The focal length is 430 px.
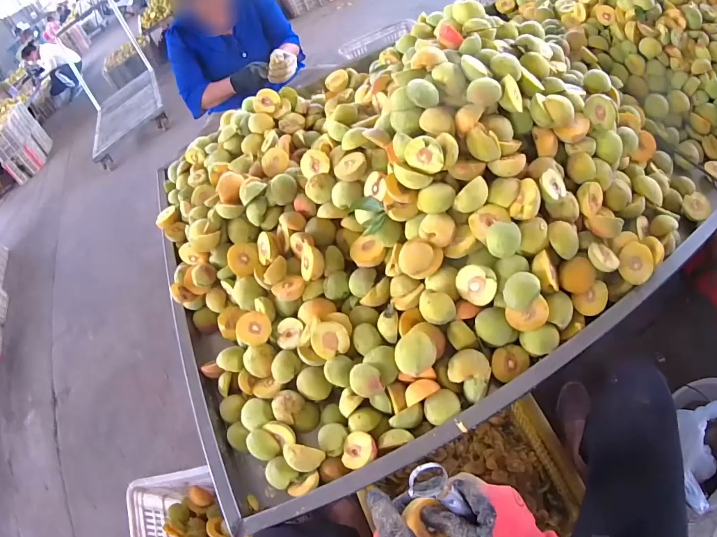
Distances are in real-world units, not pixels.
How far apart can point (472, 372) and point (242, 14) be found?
128.5 centimetres

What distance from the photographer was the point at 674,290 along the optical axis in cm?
86.9

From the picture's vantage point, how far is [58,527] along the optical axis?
996mm

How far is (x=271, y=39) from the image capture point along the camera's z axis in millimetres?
1257

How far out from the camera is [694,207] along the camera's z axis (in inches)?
24.40

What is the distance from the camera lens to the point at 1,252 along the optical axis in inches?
83.20

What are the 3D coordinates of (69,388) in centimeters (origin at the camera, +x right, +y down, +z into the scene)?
(-113.1, 48.8, 135.8)

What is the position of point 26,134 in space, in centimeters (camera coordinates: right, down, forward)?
(-264.0, -104.0, 251.8)

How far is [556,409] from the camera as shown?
0.891m

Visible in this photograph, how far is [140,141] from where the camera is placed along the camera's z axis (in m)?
2.316

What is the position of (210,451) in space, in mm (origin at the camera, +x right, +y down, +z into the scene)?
(-234, 296, 611)

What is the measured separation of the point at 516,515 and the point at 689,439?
0.446 m

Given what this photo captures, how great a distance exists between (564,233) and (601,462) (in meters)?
0.331

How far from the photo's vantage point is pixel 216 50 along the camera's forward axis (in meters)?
1.222

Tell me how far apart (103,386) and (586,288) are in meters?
1.569

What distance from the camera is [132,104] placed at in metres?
2.462

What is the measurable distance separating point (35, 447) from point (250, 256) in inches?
54.34
